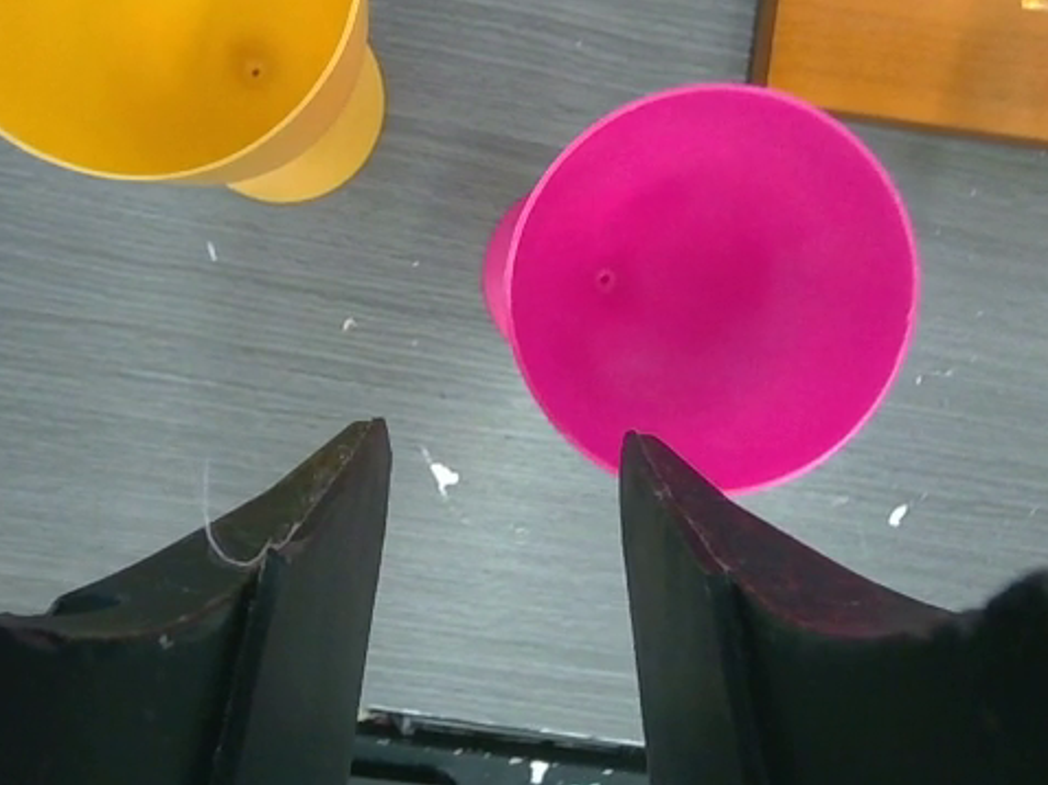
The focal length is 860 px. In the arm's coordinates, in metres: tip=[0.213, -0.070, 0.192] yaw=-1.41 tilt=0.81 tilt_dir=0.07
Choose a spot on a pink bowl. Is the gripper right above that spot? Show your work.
Pink bowl: at (700, 281)
Where the gripper would land: (459, 358)
Gap right in the image ≈ 0.064 m
Gap up in the image ≈ 0.030 m
Image right, in the arm's axes = (cos(yaw), sin(yaw)) = (cos(-1.41), sin(-1.41)) = (0.160, -0.987)
Image up, in the arm's axes = (-sin(yaw), cos(yaw)) = (0.987, 0.160)
Move = gap right * image right + gap up * image up = 0.064 * (0.160, -0.987) + 0.030 * (0.987, 0.160) = (0.040, -0.058) m
Goal = tip + move = (0.213, -0.070) + (0.040, -0.058) = (0.253, -0.128) m
Length of the move = sqrt(0.040^2 + (-0.058)^2) = 0.070 m
Lined up (within 0.02 m)? 0.070 >= 0.02, so no
